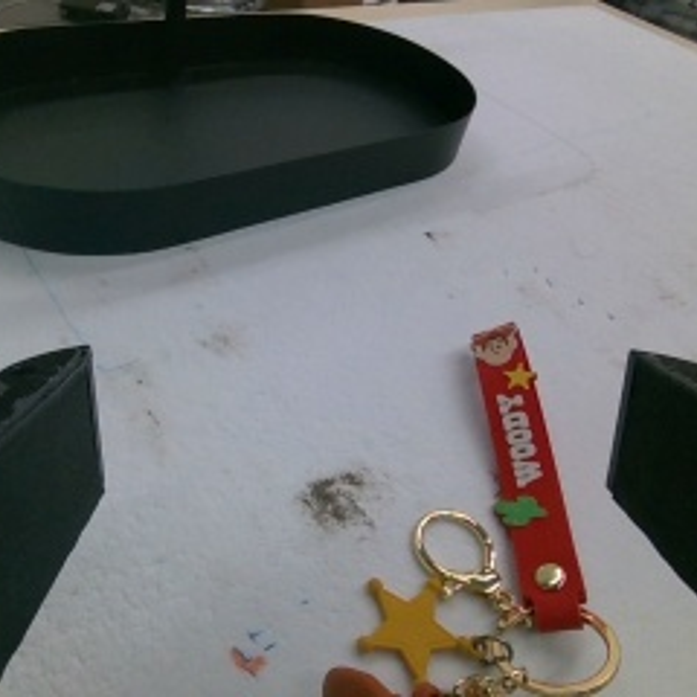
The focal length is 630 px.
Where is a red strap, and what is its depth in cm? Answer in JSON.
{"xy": [530, 506], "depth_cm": 19.1}
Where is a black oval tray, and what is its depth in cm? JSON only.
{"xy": [120, 137], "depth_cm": 31.8}
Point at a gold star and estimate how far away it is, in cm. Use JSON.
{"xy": [410, 631], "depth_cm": 16.7}
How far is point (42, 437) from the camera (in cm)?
8.0
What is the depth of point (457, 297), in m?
0.272
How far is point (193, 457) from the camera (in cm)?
19.5
